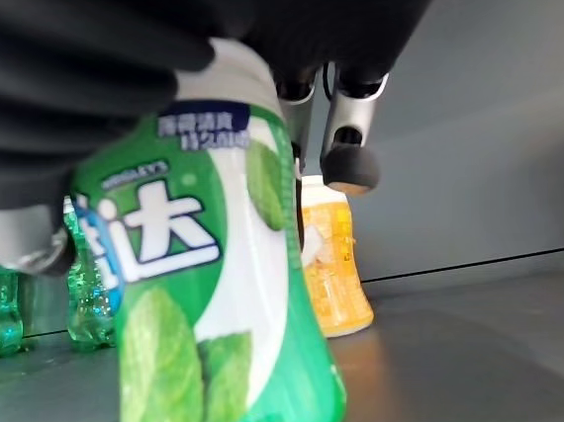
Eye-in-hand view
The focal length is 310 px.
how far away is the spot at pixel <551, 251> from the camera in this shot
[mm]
245
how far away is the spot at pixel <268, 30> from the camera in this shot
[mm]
66
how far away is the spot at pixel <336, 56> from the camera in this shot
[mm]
80
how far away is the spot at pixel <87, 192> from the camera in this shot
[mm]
62
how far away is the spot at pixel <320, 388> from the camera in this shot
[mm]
63
